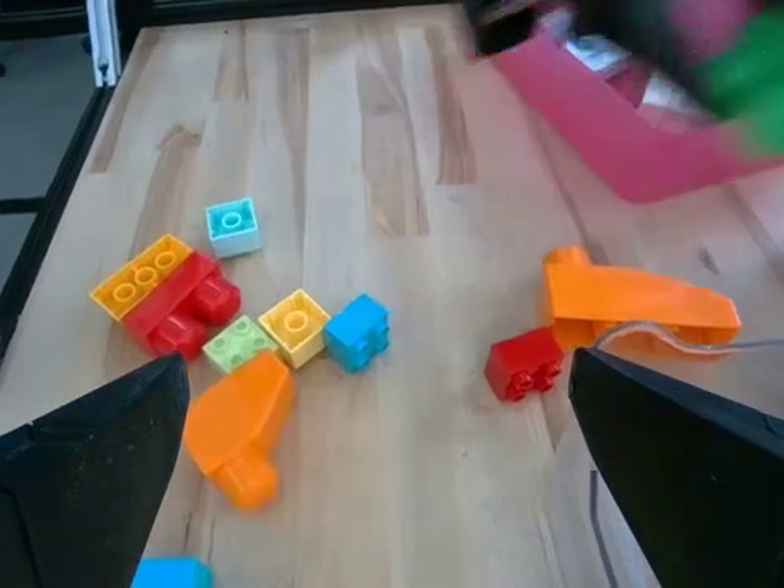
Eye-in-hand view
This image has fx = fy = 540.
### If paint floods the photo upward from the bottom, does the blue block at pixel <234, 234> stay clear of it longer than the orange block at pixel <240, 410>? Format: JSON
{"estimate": "yes"}

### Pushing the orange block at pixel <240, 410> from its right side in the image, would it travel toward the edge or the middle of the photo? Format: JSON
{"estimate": "the edge"}

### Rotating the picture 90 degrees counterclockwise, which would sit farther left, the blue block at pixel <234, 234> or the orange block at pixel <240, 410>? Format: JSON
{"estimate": "the blue block"}

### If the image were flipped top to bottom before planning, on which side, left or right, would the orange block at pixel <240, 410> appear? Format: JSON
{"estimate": "left"}

